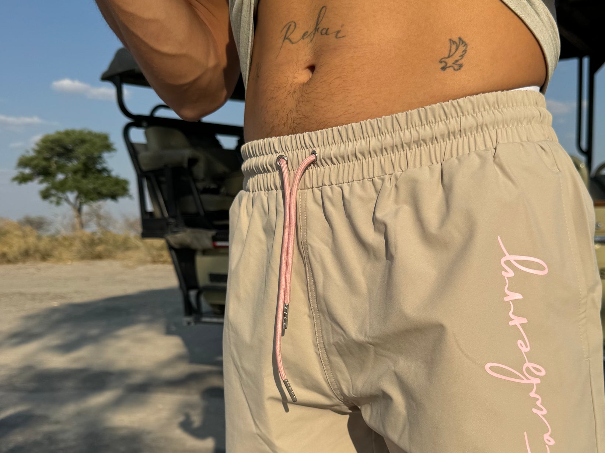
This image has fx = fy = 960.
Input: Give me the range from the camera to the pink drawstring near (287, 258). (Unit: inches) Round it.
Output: 42in
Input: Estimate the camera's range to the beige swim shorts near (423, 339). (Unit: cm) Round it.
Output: 98cm
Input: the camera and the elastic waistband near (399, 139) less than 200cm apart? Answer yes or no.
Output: Yes
